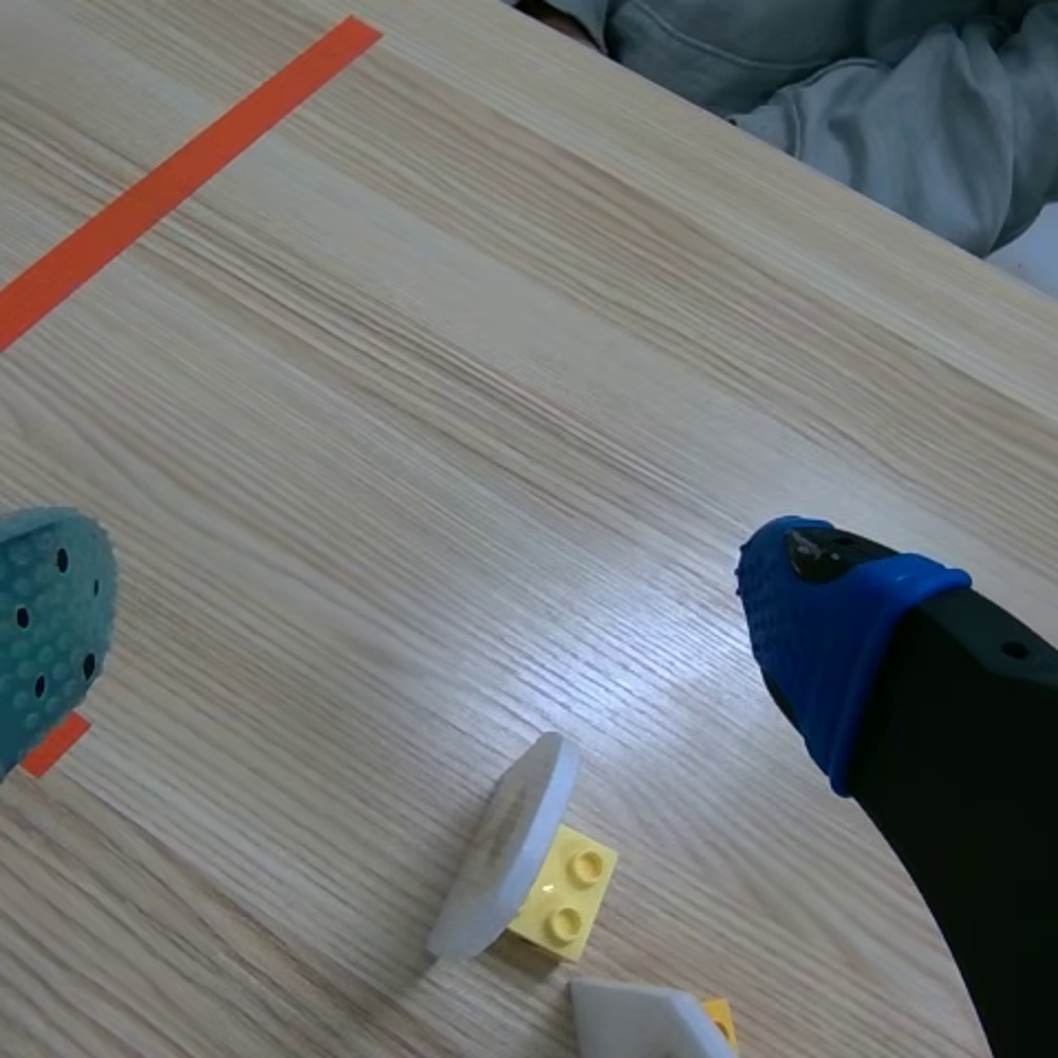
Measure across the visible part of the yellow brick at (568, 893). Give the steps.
True size ≈ 3.2 cm
Opposite edges: (541, 948), (596, 840)
Apparent size = √((596 − 541)² + (948 − 840)²) = 121 px
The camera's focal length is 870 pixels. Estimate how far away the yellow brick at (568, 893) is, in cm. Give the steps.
Distance = focal length × true size ÷ apparent size = 870 × 3.2 ÷ 121 = 23.0 cm
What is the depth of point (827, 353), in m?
0.369
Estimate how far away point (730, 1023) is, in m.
0.228
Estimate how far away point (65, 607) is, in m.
0.105
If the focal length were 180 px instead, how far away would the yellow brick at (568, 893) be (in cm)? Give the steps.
Distance = focal length × true size ÷ apparent size = 180 × 3.2 ÷ 121 = 4.8 cm
